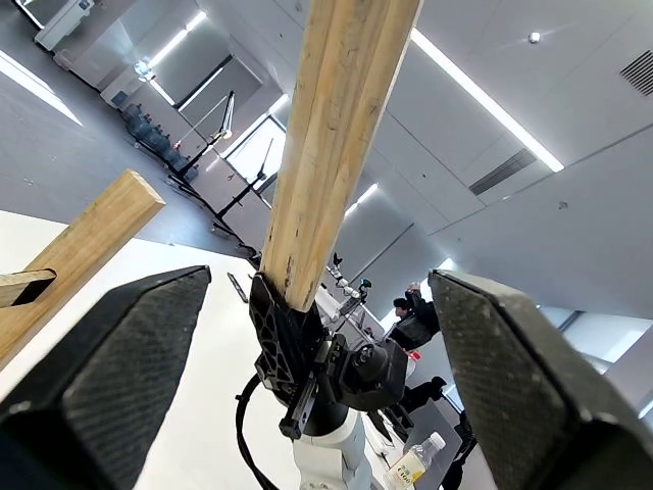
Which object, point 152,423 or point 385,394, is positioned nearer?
point 152,423

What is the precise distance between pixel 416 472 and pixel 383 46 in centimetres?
94.9

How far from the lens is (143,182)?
0.257m

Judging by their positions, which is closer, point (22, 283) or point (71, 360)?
point (71, 360)

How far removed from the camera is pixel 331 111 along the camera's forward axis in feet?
0.426

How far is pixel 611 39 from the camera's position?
147.7cm

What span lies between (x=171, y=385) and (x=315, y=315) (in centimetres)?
14.7

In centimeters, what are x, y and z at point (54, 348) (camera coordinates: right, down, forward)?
(-4.6, 1.5, 5.2)

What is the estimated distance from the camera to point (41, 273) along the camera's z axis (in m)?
0.228

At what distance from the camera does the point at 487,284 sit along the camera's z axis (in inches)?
2.89

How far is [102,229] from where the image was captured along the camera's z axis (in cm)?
24.1

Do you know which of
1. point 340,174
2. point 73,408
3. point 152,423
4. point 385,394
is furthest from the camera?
point 385,394

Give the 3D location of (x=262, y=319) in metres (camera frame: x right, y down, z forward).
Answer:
(-0.038, 0.035, 0.186)

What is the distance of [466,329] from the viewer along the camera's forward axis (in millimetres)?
75

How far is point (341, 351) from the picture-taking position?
222 mm

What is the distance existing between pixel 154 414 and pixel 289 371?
0.136 metres

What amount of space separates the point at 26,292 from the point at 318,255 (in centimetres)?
21.8

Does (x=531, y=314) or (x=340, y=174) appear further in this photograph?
(x=340, y=174)

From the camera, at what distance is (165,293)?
0.243ft

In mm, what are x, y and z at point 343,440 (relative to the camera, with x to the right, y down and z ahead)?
(14, 145, 250)

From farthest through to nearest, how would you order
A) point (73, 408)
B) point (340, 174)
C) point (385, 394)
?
1. point (385, 394)
2. point (340, 174)
3. point (73, 408)

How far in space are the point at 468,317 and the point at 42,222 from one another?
0.666 metres

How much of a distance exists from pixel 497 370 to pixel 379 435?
3.679ft
